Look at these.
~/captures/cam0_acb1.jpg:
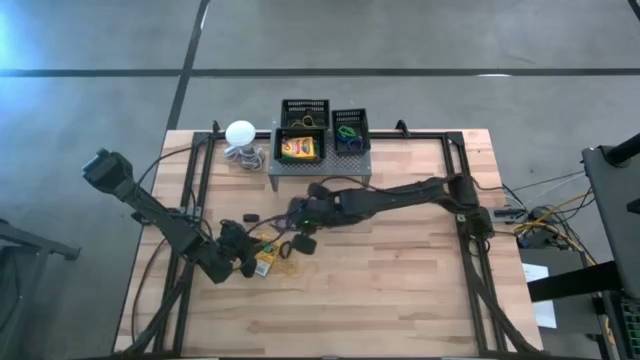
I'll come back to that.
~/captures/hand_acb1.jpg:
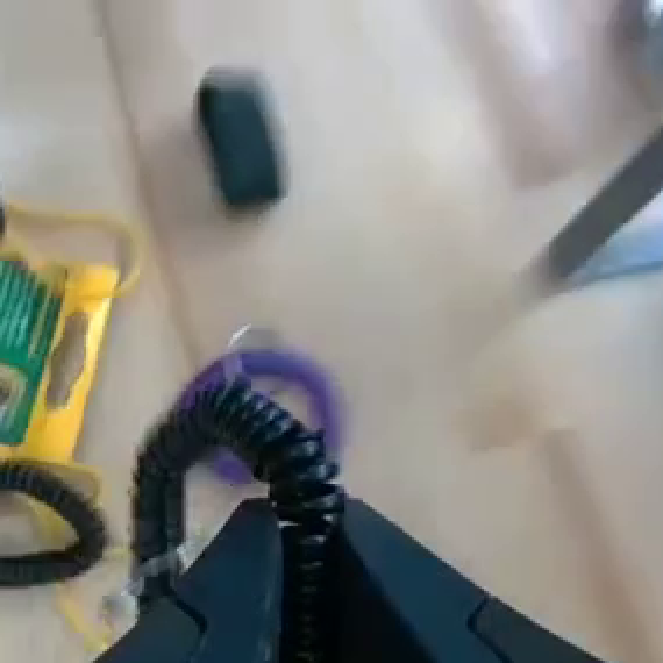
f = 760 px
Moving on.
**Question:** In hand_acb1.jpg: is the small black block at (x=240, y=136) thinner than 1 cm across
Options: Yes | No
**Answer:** No

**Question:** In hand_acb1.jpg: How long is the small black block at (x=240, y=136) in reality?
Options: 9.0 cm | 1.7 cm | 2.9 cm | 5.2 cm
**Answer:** 5.2 cm

